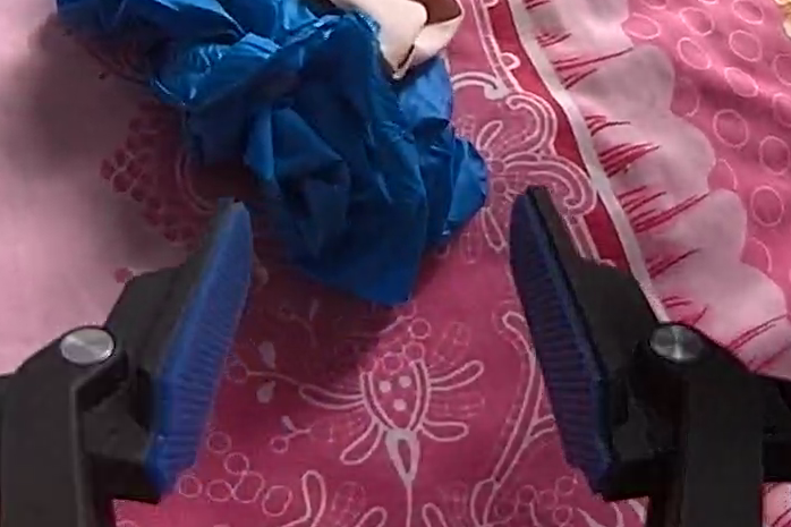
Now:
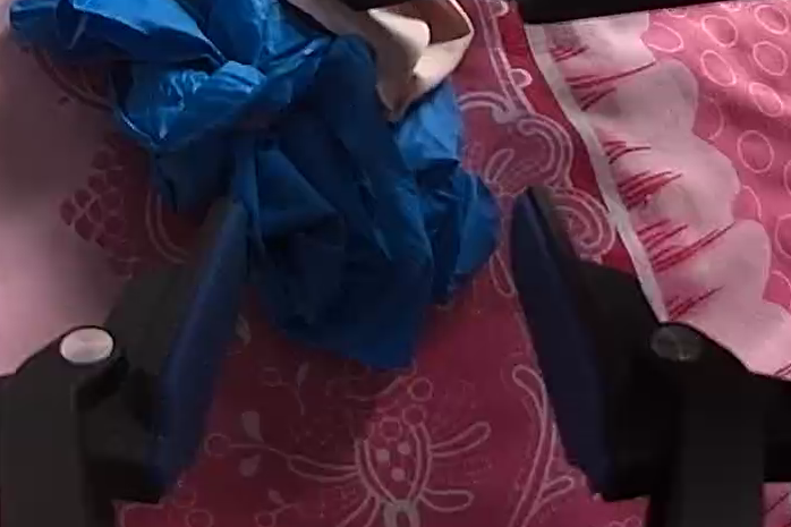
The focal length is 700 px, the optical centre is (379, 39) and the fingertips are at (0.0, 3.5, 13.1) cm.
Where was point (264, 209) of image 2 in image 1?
[278, 158]
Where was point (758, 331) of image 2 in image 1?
[737, 290]
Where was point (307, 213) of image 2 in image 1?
[316, 161]
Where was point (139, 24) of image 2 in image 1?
[173, 3]
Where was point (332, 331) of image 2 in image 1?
[339, 267]
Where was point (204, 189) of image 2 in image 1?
[227, 146]
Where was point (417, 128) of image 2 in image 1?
[413, 93]
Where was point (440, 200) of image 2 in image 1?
[434, 154]
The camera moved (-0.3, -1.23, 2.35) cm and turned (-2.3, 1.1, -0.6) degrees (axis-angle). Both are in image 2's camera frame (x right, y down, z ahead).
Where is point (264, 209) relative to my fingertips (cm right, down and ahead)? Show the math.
In image 1: (278, 158)
Lens distortion: small
Without the rotation = (278, 158) rotated by (2.3, -1.1, 0.6) degrees = (264, 128)
Disparity in y = 128 - 209 = -81 px
Pixels from centre = 128 - 39 = 89 px
Depth = (focal length * move down - pixels from centre * move ahead) / disparity = (700 * (-1.23) - 89 * 2.35) / (-81) = (-861 - 209.15) / (-81) = -1070.15 / (-81) = 13.2 cm
Right of the camera = (x - centre x) * depth / focal length = (264 - 379) * 13.2 / 700 = -2.2 cm
Down from the camera = (y - centre y) * depth / focal length = (209 - 39) * 13.2 / 700 = 3.2 cm
From the fingertips = (right, down, depth) - fingertips = (-2.2, 3.2, 13.2) - (0.0, 3.5, 13.1) = (-2.2, -0.3, 0.1) cm
Between the fingers? maybe
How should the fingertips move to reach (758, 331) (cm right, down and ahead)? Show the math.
In image 1: (737, 290)
Lens distortion: too large to triangulate
Estimated depth ≈ 16.3 cm
Right of the camera ≈ 10.7 cm
Down from the camera ≈ 8.2 cm
From the fingertips = (right, down, depth) - fingertips = (10.7, 8.2, 16.3) - (0.0, 3.5, 13.1) = (10.7, 4.7, 3.2) cm
Between the fingers? no
